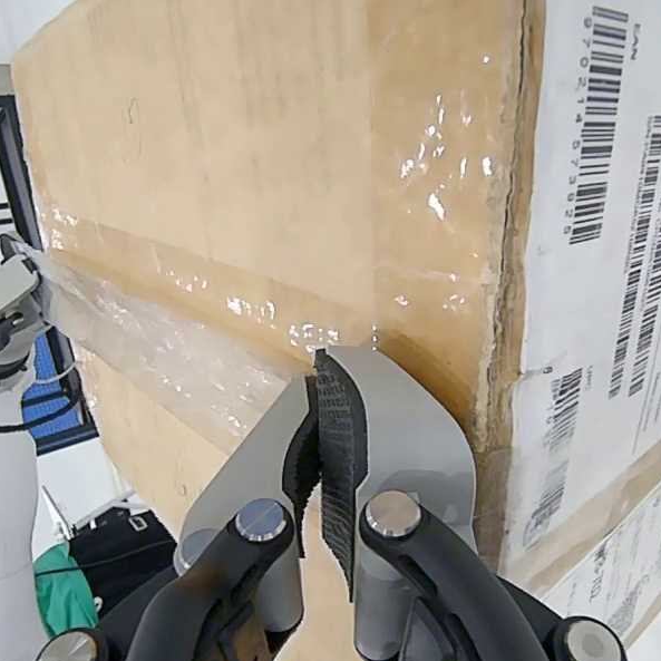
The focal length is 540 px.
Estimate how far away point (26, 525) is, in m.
0.51
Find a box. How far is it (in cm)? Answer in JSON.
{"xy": [474, 90], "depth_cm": 7.0}
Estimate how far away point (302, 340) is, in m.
0.13
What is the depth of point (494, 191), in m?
0.07
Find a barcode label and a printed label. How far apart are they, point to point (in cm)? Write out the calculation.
Barcode label: at (608, 25), depth ≈ 7.0 cm
Printed label: at (657, 74), depth ≈ 8.3 cm
Difference across the image ≈ 1.4 cm
Depth difference = 8.3 − 7.0 = 1.3 cm
Total distance = √(difference across the image² + depth difference²) = √(1.4² + 1.3²) = 1.9 cm
